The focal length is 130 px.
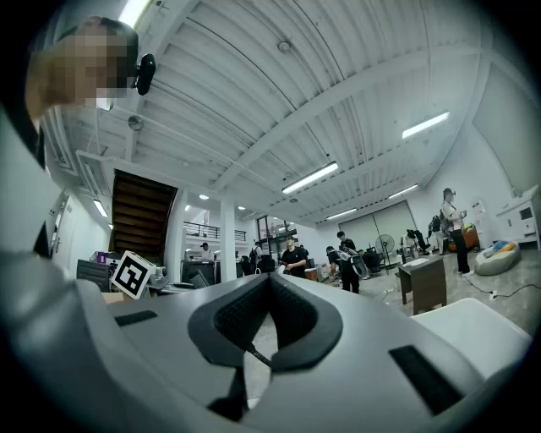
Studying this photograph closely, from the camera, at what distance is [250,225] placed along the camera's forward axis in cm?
513.9

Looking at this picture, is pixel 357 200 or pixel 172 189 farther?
pixel 357 200

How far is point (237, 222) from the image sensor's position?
4910mm

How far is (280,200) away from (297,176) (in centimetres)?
110.2

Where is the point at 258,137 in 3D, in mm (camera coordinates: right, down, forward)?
(-208, -1132, 1754)

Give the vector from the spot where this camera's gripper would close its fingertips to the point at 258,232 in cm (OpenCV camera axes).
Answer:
(-56.1, 72.4, 507.0)

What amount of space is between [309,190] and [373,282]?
133.65 inches

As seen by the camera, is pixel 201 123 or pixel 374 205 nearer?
pixel 201 123

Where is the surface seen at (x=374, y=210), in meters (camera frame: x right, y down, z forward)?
(3.835, -0.110, 4.056)

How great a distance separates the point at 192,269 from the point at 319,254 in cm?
441.0

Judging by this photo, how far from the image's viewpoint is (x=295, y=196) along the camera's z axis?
11.626 feet

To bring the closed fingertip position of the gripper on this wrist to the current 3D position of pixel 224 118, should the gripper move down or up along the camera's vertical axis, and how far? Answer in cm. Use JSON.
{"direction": "up", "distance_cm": 127.2}

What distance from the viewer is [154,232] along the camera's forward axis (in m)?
2.463

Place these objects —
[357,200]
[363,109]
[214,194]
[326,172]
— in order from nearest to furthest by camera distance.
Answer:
[363,109] → [326,172] → [214,194] → [357,200]

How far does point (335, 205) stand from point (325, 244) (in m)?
1.577

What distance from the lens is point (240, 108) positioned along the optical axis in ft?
4.274

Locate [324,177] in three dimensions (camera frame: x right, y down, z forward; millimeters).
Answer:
(1239, -857, 2882)

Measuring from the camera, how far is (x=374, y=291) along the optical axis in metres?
2.322

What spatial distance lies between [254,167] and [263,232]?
3015 mm

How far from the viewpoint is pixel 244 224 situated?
16.392 ft

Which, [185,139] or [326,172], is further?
[326,172]

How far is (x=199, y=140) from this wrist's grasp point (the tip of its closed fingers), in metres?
2.144

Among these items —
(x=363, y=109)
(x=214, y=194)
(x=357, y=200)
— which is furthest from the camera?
(x=357, y=200)

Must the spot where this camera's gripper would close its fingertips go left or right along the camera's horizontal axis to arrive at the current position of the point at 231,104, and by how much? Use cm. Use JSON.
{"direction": "left", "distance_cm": 48.3}

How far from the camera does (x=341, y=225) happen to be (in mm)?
4761

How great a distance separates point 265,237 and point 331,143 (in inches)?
147.91

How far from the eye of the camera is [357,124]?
5.157 feet
